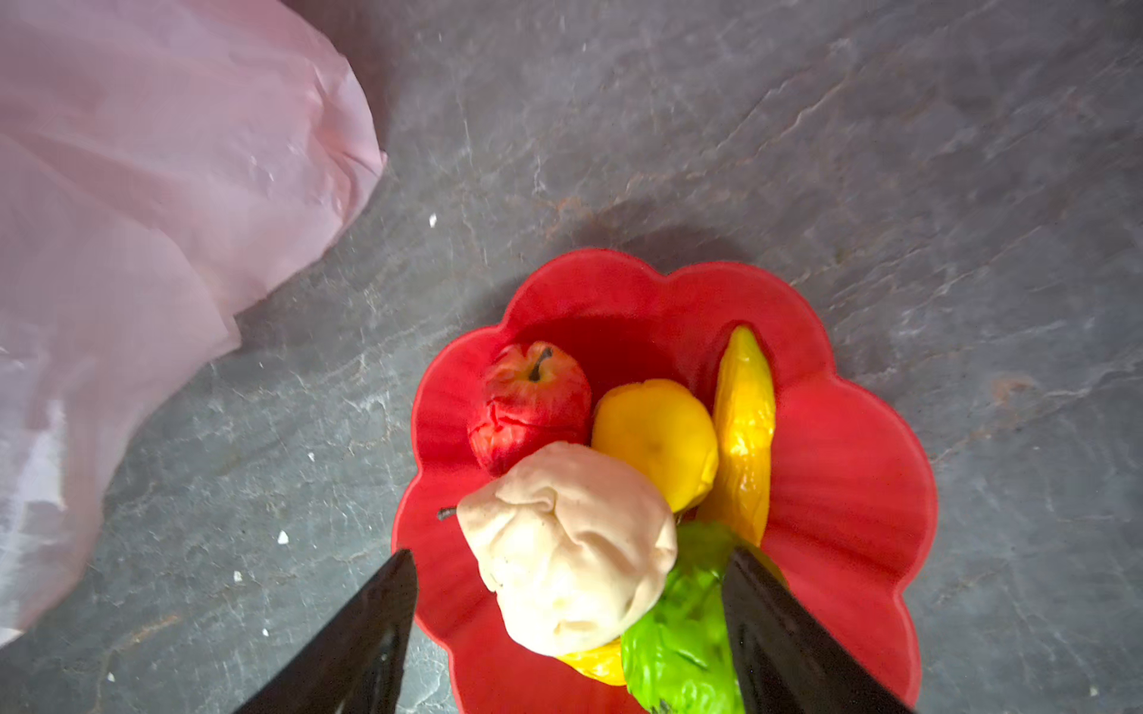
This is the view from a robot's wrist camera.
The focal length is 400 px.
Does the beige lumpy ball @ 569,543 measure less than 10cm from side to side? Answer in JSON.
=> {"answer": true}
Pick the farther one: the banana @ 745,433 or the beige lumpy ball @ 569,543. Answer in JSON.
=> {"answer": "banana"}
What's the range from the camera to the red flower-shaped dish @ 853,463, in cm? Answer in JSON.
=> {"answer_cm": 18.9}
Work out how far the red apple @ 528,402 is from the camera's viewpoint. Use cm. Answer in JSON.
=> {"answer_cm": 17.8}
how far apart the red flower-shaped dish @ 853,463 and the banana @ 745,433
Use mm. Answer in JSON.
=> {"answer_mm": 51}
